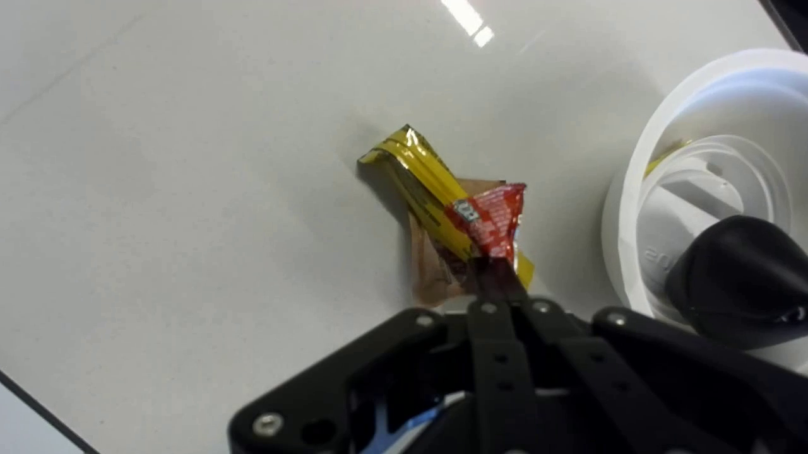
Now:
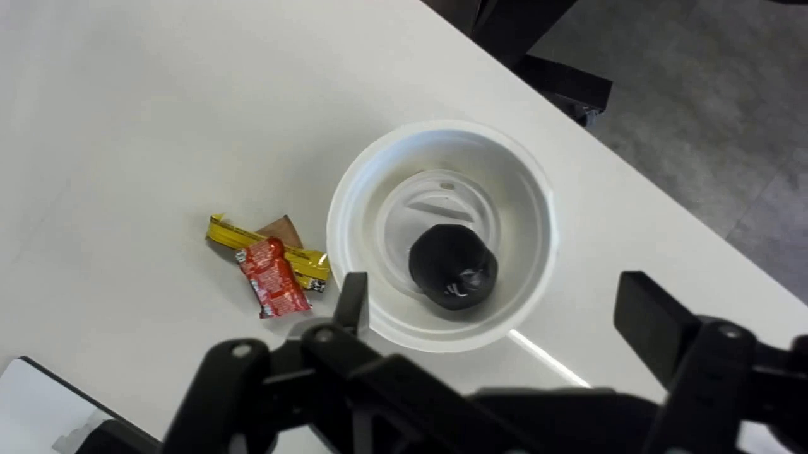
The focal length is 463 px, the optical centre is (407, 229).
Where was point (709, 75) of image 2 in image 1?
hidden
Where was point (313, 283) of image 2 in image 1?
hidden
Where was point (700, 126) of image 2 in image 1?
hidden
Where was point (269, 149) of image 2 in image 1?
[476, 57]
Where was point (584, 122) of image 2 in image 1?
hidden
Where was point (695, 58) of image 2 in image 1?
hidden
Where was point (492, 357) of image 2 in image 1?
hidden
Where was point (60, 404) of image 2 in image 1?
out of view
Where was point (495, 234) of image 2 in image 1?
hidden
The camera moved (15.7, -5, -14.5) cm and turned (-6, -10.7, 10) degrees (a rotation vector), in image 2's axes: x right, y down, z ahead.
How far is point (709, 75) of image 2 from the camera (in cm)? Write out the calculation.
Same point in image 1: hidden, so can't triangulate
Depth ≈ 121.7 cm
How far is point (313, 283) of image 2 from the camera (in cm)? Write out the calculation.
Same point in image 1: hidden, so can't triangulate
Depth ≈ 34.7 cm
